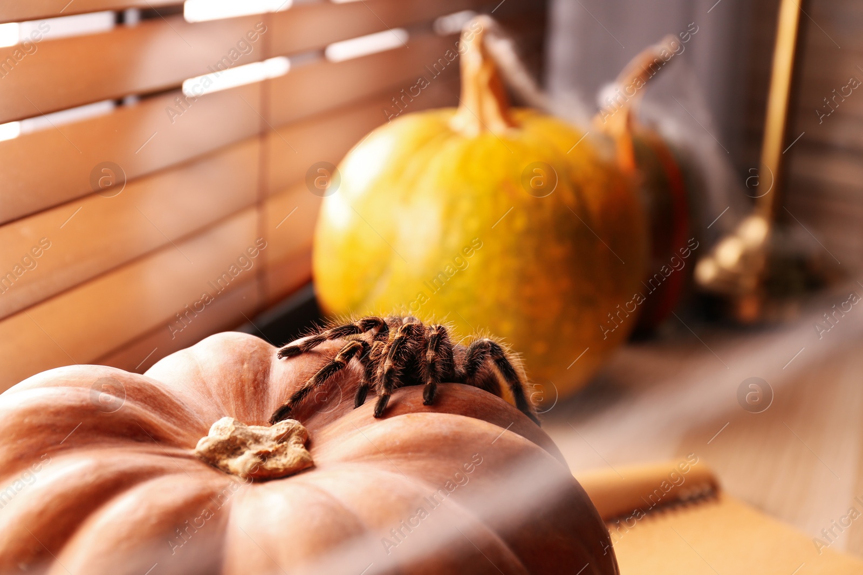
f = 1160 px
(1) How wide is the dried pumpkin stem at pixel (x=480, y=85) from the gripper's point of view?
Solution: 2.6 centimeters
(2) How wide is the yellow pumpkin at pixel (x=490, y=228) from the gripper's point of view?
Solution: 19.6 centimeters
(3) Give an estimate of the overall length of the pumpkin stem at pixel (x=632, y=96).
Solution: 10.0 centimeters
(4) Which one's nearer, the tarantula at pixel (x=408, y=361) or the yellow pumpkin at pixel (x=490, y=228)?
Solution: The tarantula
